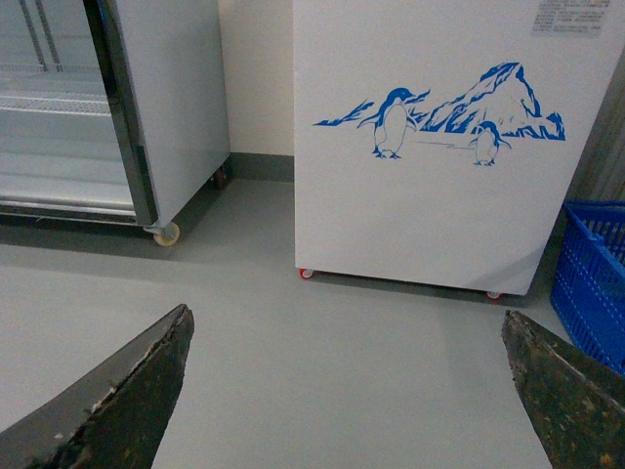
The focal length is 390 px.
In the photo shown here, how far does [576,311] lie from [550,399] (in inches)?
31.28

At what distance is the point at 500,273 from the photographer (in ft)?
2.428

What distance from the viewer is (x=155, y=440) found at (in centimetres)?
8.3

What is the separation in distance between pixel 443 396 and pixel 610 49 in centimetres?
61.1

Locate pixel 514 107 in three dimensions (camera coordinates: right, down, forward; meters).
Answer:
(0.319, -0.209, 0.612)

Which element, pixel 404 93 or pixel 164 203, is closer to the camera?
pixel 404 93

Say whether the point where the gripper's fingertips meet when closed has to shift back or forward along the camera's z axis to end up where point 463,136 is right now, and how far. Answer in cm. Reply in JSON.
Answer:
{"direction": "forward", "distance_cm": 54.3}

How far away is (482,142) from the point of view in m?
0.641

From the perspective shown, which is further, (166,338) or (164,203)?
(164,203)

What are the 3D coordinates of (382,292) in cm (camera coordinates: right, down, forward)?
(15.7, 11.7, 87.5)

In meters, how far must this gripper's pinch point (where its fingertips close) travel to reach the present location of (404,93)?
0.614

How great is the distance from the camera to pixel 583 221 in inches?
32.04

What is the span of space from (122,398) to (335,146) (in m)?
0.663

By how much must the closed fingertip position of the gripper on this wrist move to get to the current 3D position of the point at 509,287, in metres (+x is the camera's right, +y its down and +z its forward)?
(0.373, 0.071, 0.650)

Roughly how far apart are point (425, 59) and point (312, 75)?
0.185m

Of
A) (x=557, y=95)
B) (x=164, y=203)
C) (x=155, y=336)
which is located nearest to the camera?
(x=155, y=336)

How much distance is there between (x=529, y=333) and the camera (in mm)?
89

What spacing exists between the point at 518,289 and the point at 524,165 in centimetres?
24.9

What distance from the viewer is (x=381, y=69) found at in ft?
2.073

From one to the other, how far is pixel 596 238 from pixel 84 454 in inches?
33.15

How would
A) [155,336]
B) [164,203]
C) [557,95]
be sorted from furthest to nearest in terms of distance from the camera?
[164,203]
[557,95]
[155,336]

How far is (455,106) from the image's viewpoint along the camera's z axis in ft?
2.067

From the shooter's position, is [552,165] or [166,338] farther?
[552,165]

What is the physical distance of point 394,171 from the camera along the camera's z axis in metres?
0.692

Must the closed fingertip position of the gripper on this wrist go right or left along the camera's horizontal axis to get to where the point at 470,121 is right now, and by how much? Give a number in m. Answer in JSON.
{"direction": "right", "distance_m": 0.249}

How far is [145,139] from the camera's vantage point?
80.4cm

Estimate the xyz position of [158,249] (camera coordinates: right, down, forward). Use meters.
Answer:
(-0.443, 0.027, 1.122)
